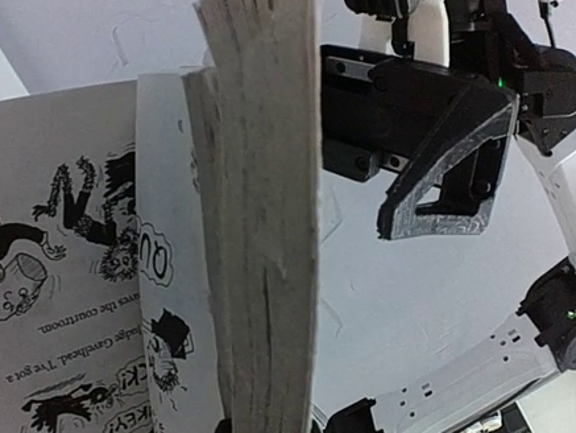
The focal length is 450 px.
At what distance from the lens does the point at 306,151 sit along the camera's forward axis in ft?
0.209

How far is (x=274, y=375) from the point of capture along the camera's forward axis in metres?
0.071

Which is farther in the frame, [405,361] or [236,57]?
[405,361]

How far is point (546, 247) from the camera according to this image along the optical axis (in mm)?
576

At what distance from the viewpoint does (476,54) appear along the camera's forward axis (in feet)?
0.882

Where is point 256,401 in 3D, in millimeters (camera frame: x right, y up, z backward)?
(-5, -32, -73)

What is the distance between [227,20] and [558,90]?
0.869 ft

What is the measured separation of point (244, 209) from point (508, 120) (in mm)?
142

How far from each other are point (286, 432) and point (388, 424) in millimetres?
412

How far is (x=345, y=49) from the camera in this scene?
0.233 metres

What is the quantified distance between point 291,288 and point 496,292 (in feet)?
2.047

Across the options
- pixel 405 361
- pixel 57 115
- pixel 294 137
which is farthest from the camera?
pixel 405 361

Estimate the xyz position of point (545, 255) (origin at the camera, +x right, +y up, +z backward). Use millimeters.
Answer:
(375, -58, -582)

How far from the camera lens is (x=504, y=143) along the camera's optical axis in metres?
0.173

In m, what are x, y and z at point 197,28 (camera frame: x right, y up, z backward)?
(-0.098, 0.204, -0.452)

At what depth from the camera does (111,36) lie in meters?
0.449

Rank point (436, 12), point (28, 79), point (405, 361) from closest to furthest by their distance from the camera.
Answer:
point (436, 12)
point (28, 79)
point (405, 361)

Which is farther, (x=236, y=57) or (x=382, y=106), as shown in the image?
(x=382, y=106)

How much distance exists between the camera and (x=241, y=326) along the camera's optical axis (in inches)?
2.93

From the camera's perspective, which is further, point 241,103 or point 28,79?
point 28,79

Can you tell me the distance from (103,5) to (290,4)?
1.552ft

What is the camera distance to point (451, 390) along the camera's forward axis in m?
0.411

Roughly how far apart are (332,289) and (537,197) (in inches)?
11.98
